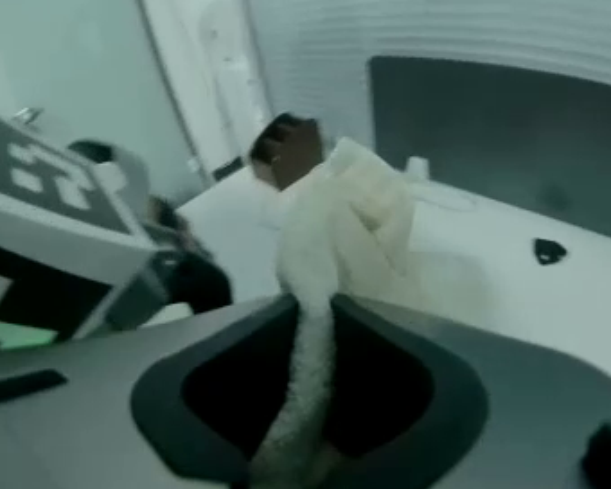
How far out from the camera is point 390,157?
54.2cm

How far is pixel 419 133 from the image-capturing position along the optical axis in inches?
18.02

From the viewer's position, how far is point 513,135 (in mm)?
346

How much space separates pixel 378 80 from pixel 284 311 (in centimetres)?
48.3

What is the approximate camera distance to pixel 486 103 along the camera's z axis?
0.339 metres

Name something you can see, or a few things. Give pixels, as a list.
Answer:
- white cloth [336,227]

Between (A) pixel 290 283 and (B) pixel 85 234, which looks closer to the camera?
(B) pixel 85 234

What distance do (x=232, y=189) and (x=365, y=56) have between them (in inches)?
17.62

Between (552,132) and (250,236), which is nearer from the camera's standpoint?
(552,132)

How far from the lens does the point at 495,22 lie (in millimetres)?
265

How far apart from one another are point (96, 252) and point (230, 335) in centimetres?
5.3

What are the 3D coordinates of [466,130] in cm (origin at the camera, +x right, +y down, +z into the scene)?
(27.9, -18.1, 39.3)

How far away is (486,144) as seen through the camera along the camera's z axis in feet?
1.275

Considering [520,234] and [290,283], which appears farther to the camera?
[520,234]

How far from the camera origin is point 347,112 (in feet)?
1.880

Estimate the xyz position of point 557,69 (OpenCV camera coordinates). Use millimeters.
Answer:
(384, -230, 255)

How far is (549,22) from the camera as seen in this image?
0.710ft

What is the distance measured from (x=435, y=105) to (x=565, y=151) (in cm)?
22.8
